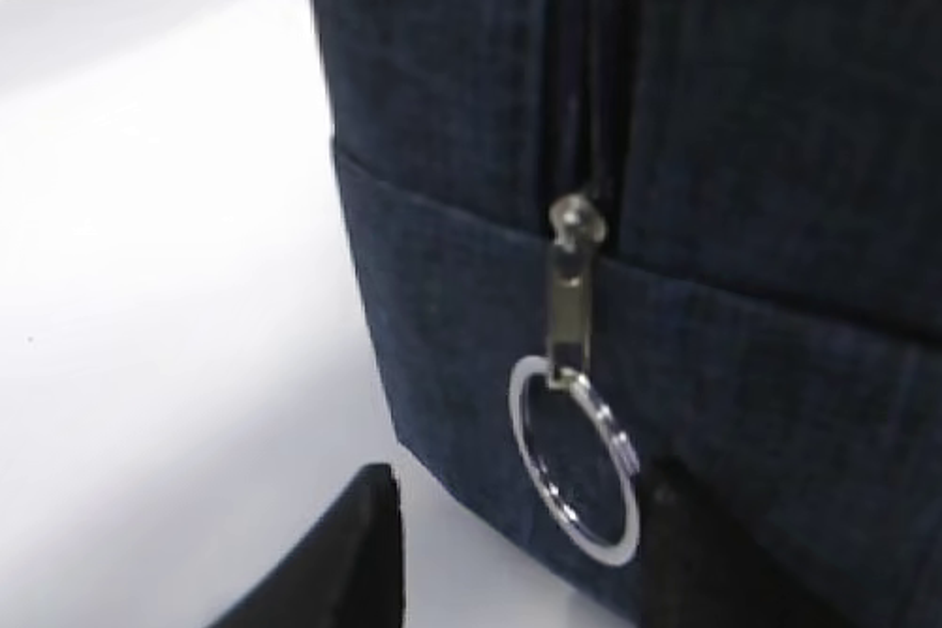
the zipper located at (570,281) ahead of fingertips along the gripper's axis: 0.005 metres
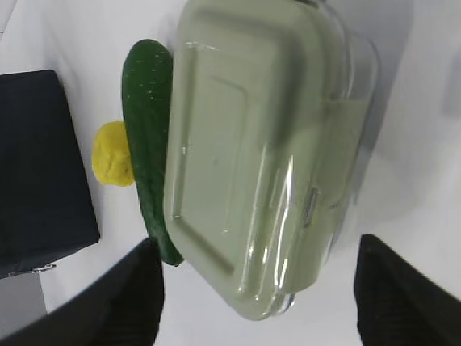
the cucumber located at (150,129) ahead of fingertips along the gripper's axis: 0.169 metres
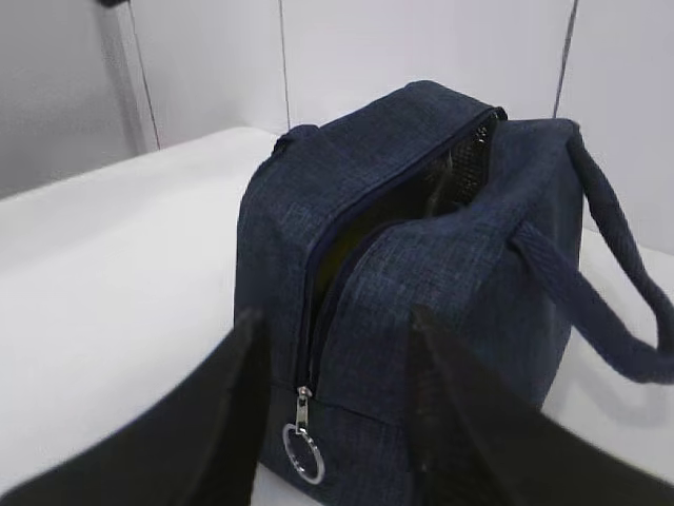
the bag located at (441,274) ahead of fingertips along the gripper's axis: 0.066 metres
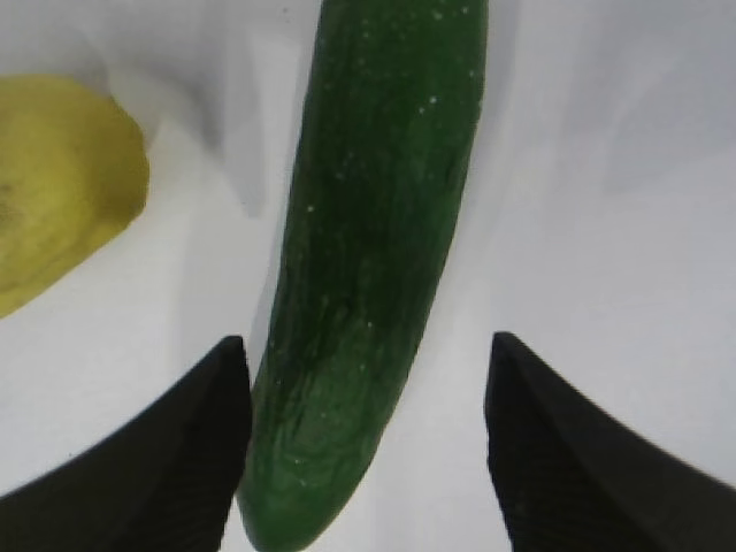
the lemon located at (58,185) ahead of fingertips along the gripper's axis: 0.018 metres
